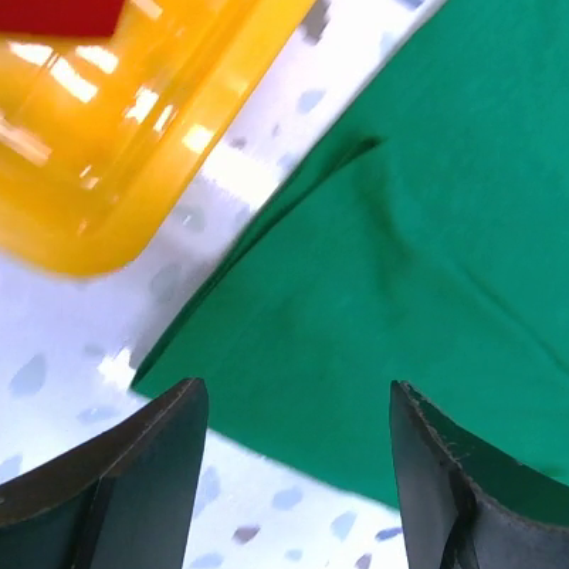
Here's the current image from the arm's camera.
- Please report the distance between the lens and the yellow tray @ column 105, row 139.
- I'd estimate 18.1 centimeters.
